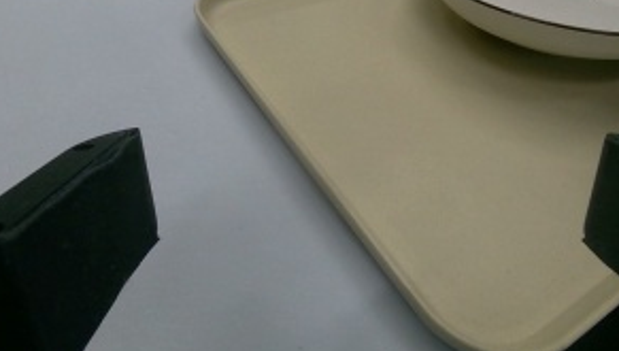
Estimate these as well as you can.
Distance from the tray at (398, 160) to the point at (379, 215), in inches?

1.3 inches.

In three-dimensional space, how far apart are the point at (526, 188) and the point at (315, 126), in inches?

4.0 inches.

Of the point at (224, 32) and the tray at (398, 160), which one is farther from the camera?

The point at (224, 32).

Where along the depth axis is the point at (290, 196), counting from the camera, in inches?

7.9 inches.

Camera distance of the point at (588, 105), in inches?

9.6 inches.

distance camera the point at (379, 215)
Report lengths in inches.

7.6 inches.

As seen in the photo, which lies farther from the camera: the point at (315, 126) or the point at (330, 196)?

The point at (315, 126).

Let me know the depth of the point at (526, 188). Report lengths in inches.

8.1 inches.

